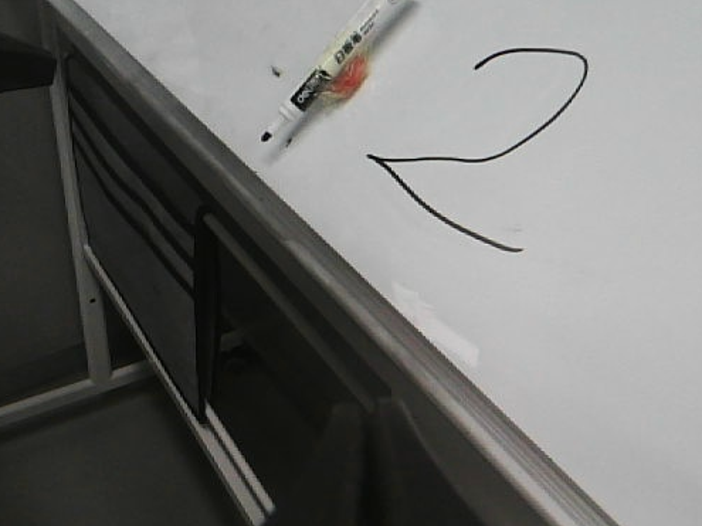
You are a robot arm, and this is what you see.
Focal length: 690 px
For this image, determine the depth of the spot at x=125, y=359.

Approximately 135 cm.

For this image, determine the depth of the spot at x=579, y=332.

Approximately 30 cm.

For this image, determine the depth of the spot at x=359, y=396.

Approximately 40 cm.

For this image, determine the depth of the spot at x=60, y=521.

Approximately 119 cm.

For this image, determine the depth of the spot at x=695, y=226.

Approximately 28 cm.

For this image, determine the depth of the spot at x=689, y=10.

Approximately 32 cm.

